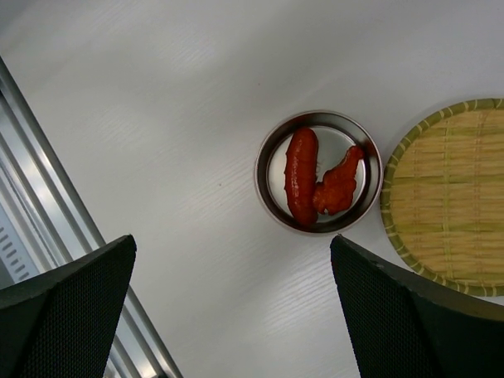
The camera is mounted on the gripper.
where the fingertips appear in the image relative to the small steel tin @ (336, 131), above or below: below
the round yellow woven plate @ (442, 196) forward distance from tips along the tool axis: 11.8 cm
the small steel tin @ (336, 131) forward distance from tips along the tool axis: 17.5 cm
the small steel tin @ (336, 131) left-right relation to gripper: right
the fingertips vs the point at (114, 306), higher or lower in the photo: higher
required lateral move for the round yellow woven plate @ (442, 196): right
